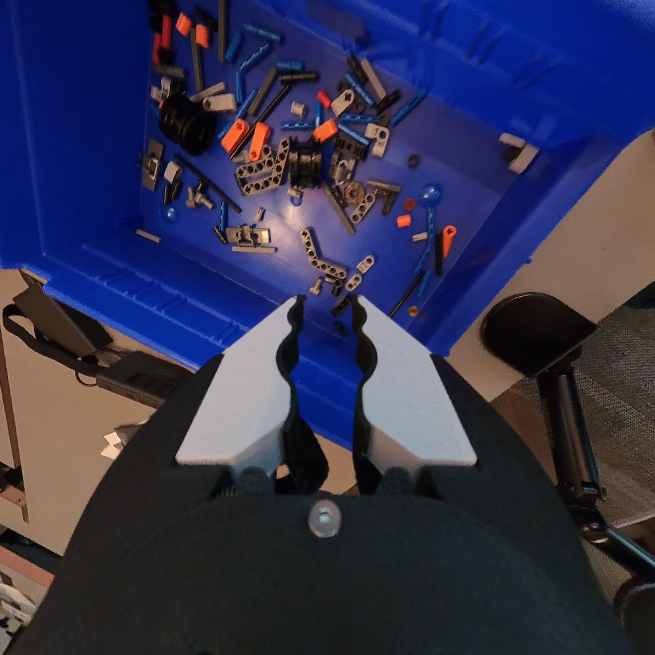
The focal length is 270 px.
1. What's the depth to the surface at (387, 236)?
approx. 21.1 cm
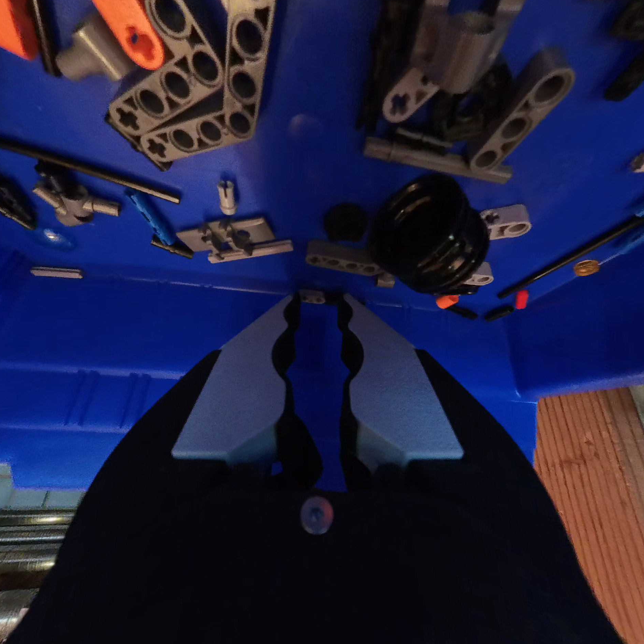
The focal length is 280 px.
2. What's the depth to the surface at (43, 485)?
approx. 11.8 cm
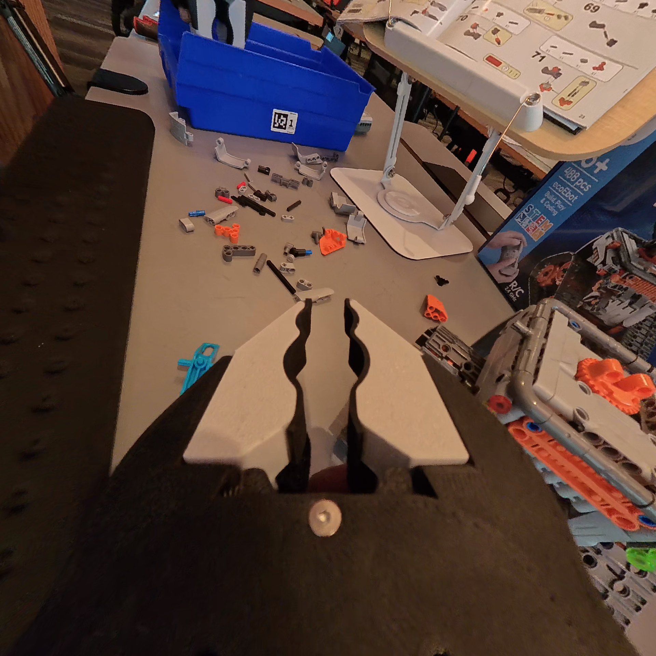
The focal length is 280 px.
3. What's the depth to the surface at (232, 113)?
approx. 40.1 cm
